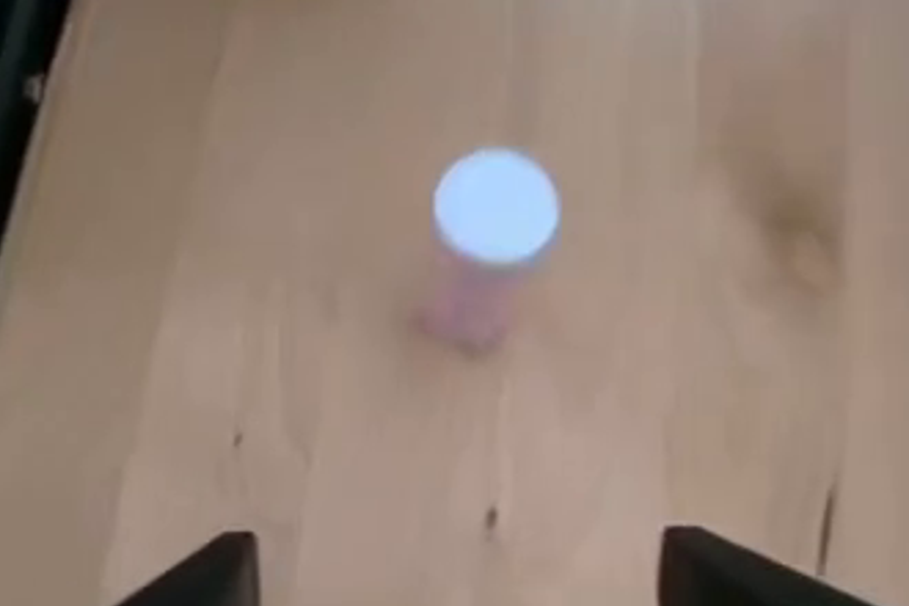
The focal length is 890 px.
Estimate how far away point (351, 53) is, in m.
0.262
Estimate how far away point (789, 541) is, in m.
0.230
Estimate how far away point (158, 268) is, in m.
0.244
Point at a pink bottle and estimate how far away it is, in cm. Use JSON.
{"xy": [499, 213], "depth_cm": 18.2}
